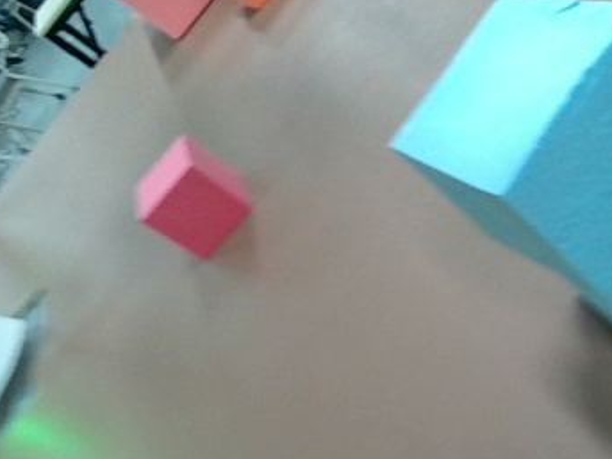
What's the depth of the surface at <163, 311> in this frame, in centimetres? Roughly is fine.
58 centimetres or so.
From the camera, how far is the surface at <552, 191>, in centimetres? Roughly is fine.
Roughly 18 centimetres.
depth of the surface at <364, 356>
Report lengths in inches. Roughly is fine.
It's roughly 14 inches from the lens.
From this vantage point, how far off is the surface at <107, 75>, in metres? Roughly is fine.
Close to 1.20 metres.
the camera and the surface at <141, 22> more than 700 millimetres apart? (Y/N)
Y
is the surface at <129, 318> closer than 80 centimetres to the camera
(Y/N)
Y
